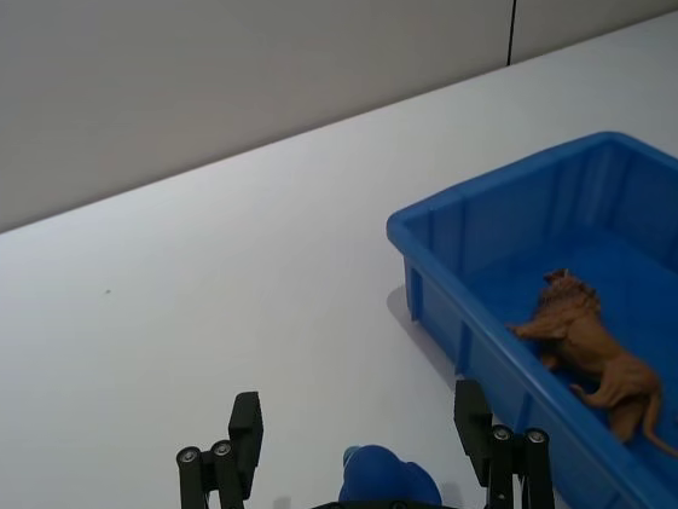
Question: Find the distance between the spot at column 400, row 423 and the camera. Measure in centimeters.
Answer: 24.6

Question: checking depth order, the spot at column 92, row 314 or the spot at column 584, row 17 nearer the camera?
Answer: spot at column 92, row 314

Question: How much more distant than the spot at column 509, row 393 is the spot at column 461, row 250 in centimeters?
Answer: 7.2

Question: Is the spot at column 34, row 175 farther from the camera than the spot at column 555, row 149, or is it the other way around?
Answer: spot at column 34, row 175

